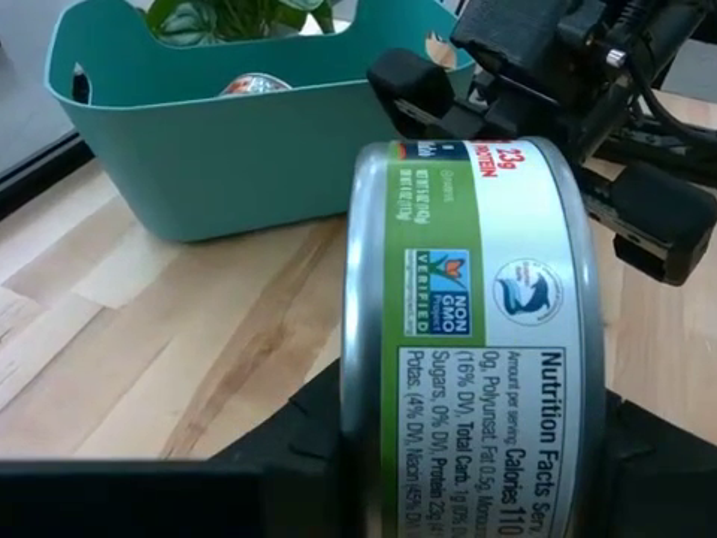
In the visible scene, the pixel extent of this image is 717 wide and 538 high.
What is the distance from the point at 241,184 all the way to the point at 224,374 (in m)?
0.122

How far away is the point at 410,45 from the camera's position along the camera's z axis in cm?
41.5

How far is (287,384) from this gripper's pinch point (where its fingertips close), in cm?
19.5

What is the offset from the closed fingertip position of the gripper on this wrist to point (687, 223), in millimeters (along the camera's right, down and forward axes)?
(107, -38, 66)

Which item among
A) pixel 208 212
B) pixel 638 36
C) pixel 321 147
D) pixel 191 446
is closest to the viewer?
pixel 638 36

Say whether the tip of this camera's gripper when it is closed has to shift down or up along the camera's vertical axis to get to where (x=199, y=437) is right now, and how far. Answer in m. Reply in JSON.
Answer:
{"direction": "down", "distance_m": 0.070}

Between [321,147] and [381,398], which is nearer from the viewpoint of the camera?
[381,398]

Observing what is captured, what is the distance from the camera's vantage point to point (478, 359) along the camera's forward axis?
0.059 m

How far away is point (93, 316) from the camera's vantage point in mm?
322

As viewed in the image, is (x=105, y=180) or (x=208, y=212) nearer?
(x=208, y=212)

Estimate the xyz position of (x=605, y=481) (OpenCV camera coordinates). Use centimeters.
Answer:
(3.2, 2.8, 5.9)

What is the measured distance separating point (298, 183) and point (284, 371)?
0.127 m

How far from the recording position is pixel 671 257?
18.6 centimetres

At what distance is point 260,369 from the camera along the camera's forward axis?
0.294 meters

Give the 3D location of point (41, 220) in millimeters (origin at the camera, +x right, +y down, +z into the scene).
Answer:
(-240, -37, 385)

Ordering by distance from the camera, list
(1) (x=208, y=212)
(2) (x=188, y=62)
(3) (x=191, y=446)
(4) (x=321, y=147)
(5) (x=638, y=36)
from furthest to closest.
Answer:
(2) (x=188, y=62), (1) (x=208, y=212), (4) (x=321, y=147), (3) (x=191, y=446), (5) (x=638, y=36)

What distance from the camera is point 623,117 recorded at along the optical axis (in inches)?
9.09

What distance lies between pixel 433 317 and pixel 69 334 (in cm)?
31.6

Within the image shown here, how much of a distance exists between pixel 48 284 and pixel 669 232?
0.366m

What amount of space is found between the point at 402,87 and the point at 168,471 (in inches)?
9.59

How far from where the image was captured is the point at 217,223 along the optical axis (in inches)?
13.80

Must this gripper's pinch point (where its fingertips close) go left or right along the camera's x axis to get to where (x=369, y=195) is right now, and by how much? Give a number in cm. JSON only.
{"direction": "left", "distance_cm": 1.7}

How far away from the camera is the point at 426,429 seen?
0.195ft

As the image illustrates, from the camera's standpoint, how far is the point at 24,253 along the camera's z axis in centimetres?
36.1

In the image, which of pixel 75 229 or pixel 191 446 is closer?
pixel 191 446

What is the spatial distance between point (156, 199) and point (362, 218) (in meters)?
0.285

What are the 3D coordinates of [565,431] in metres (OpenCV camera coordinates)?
(0.026, 0.020, 0.058)
